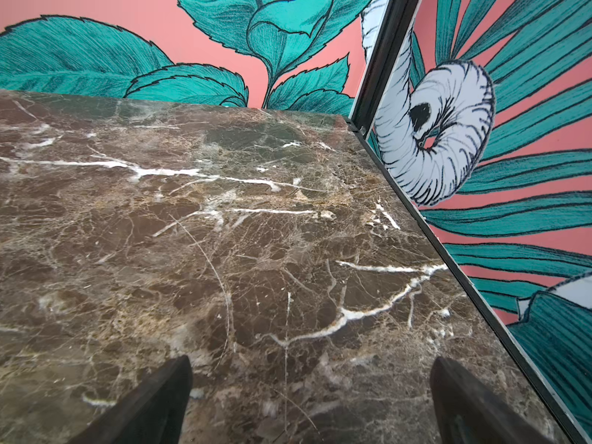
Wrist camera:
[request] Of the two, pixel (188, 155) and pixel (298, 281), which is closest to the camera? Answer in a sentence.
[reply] Pixel (298, 281) is closer.
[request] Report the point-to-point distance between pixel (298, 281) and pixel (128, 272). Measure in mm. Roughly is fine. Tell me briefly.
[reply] Estimated: 125 mm.
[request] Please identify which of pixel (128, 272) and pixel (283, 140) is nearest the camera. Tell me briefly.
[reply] Should be pixel (128, 272).
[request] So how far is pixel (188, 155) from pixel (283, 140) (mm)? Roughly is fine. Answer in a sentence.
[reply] That's roughly 123 mm.
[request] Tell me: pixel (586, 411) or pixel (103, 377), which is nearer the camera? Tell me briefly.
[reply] Closer: pixel (103, 377)
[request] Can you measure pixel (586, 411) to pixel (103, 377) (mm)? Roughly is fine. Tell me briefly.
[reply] Straight line: 375 mm.
